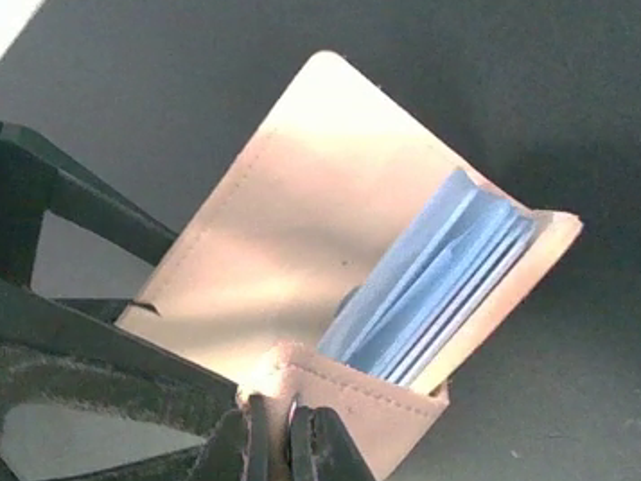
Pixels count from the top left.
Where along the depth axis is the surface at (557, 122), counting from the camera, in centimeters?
20.7 cm

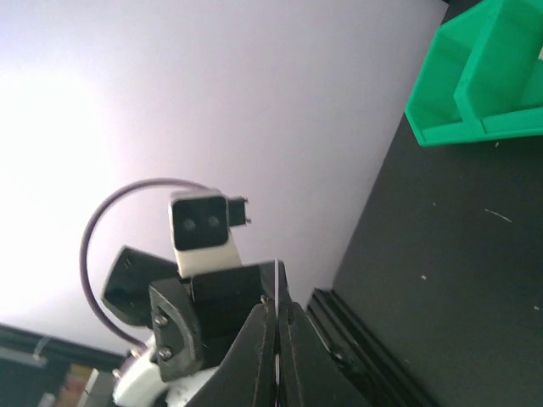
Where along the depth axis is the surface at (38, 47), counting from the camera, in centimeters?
60.5 cm

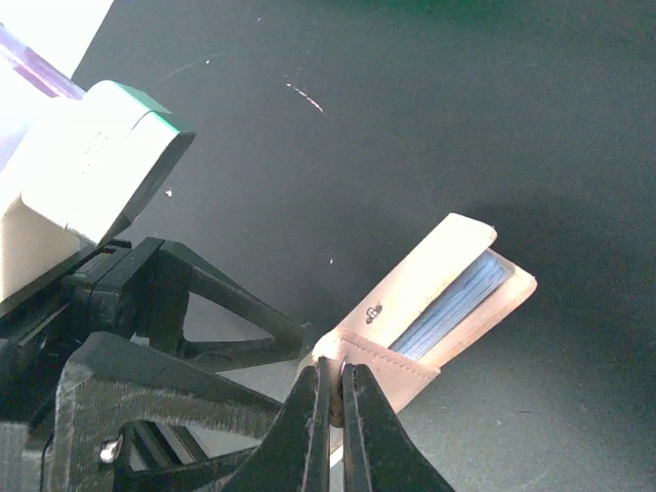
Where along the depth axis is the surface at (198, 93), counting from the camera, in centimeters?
32.2 cm

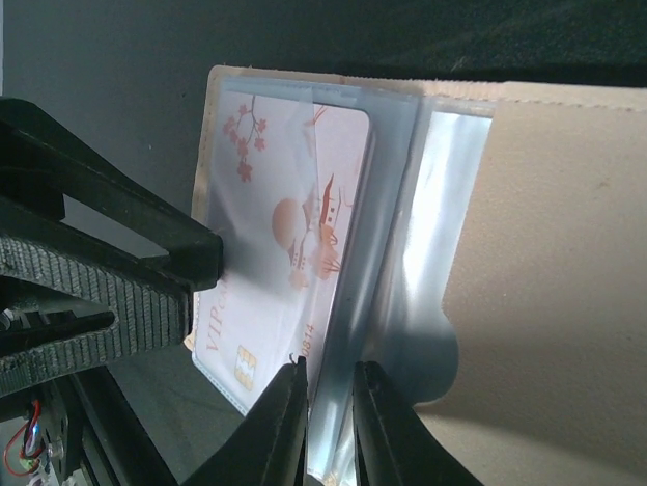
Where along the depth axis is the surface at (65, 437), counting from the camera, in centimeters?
26.7 cm

